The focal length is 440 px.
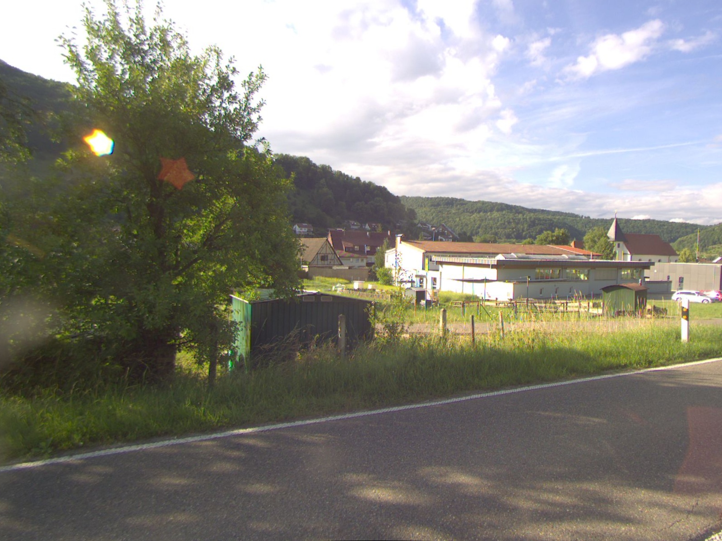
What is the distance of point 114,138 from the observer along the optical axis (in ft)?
19.1

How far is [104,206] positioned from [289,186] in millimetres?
2509

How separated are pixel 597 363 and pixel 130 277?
7.02 meters

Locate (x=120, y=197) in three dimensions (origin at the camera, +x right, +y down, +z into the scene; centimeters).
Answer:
(-321, -94, 611)

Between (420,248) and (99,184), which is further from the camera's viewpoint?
(420,248)

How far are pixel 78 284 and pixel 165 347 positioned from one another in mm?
1449

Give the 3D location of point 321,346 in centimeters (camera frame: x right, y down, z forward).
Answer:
(-66, 123, 748)

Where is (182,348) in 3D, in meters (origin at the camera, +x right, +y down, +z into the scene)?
(-2.58, 1.09, 6.58)

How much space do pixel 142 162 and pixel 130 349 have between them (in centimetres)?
258

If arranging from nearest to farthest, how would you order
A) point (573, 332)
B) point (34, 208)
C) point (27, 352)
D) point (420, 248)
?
point (27, 352), point (34, 208), point (573, 332), point (420, 248)

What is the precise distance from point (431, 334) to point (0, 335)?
6.86 m

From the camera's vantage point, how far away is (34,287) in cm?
494

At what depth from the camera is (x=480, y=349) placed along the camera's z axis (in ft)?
22.1

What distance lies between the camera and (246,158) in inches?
264

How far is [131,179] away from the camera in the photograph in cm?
635

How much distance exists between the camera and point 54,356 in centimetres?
619

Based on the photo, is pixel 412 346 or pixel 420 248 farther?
pixel 420 248

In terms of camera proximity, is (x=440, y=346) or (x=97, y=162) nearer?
(x=97, y=162)

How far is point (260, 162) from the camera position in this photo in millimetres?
6957

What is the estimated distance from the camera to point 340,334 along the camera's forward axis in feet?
25.8

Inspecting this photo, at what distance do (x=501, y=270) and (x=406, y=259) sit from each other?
72.2ft

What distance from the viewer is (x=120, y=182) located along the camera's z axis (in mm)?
6219

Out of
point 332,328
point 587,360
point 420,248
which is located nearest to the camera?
point 587,360
